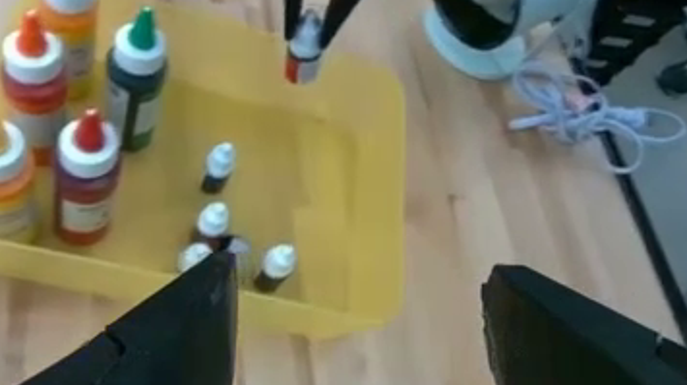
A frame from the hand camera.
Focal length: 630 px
Question: Would the hand remain short of the bottle at (x=140, y=51) following a 0.11m forward move along its axis?
Answer: Yes.

Question: How far left or right should I steer the arm to line up with the yellow tray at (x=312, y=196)? Give it in m. Answer in a sentence.
Answer: Compared with the fingertips, the yellow tray sits off to the side by 0.011m left.

Question: does the gripper need to shift left to line up with the bottle at (x=140, y=51)
Answer: Yes.

Question: find the forward offset of the yellow tray from the fingertips along the gripper's axis
Give it in m. Answer in a sentence.
Answer: The yellow tray lies ahead of the gripper tips, along the gripper axis, by 0.321m.

